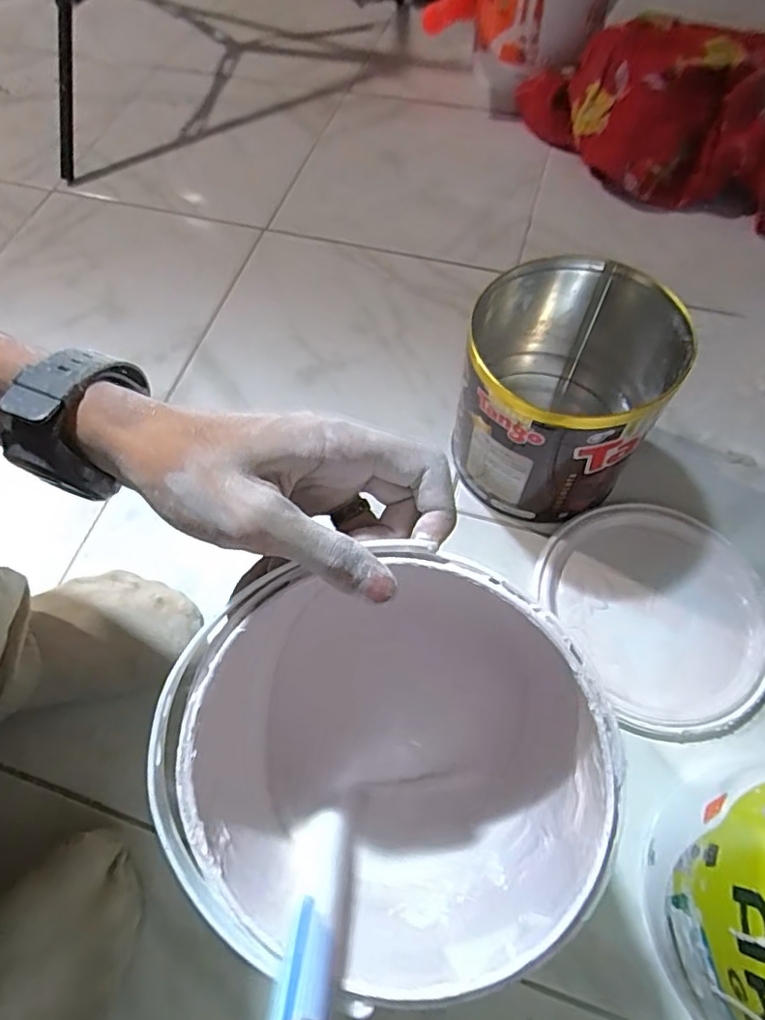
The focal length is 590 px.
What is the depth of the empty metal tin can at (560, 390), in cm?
46.8
